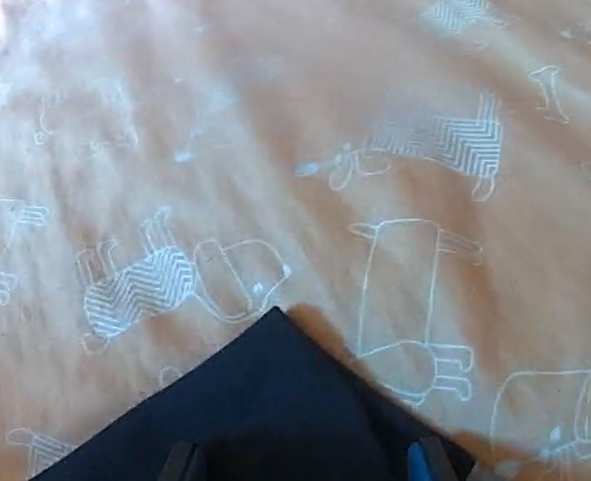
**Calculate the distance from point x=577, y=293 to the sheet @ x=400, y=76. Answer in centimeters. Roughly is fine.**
10 cm

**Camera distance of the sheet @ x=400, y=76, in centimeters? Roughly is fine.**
19 cm

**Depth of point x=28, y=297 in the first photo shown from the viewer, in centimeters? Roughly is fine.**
17 cm

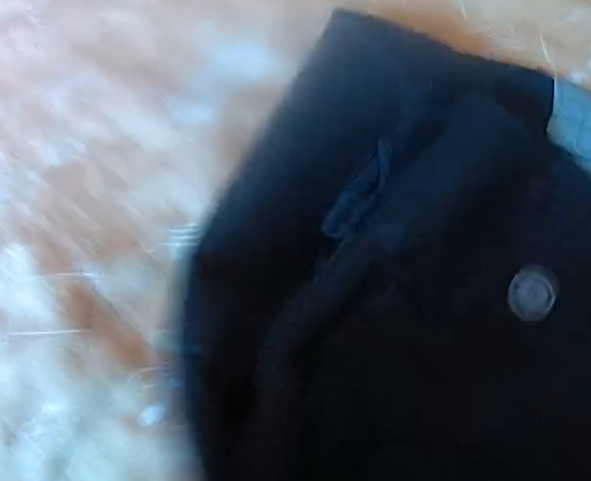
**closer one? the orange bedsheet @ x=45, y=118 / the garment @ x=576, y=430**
The garment

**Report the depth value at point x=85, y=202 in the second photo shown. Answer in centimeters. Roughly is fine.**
19 cm

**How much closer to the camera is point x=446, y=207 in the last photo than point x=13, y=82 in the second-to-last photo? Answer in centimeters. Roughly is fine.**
11 cm

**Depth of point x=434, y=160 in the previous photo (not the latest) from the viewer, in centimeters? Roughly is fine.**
17 cm

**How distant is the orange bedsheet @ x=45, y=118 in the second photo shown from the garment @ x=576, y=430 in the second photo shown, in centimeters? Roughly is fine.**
23 cm

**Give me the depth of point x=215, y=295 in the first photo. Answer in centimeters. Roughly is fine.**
16 cm

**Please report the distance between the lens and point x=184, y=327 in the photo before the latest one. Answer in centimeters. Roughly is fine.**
15 cm

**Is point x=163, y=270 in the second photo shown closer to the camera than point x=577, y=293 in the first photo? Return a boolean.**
False

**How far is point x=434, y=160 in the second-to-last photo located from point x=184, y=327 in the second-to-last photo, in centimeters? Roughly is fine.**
9 cm

